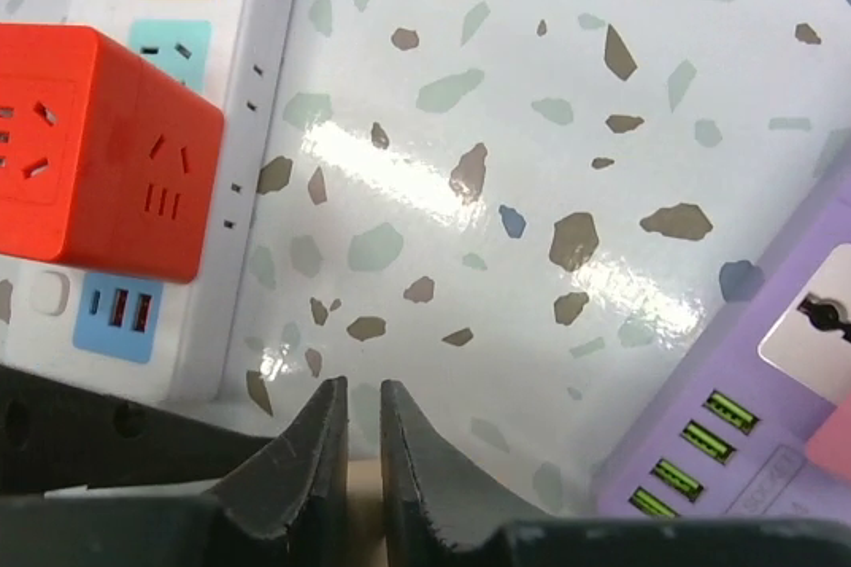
With y growing downward, would a filter keeping objects whose y is greater than the y of the white power strip located at x=246, y=16 keep the red adapter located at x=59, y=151?
Yes.
Splitting the image down the middle, would the left piece hold more or less of the red adapter than the right piece?
More.
After rotating the image 180 degrees, is the purple power strip located at x=764, y=477 on the right or left of the red adapter?
Left.
Which is nearer to bumping into the top border of the picture: the purple power strip located at x=764, y=477 or the red adapter?
The red adapter.
If this photo were flipped upside down, would the white power strip located at x=246, y=16 appear below the purple power strip located at x=764, y=477?
Yes.
With the photo rotated by one half turn, is the white power strip located at x=246, y=16 to the right or left of the purple power strip located at x=764, y=477?
Right.
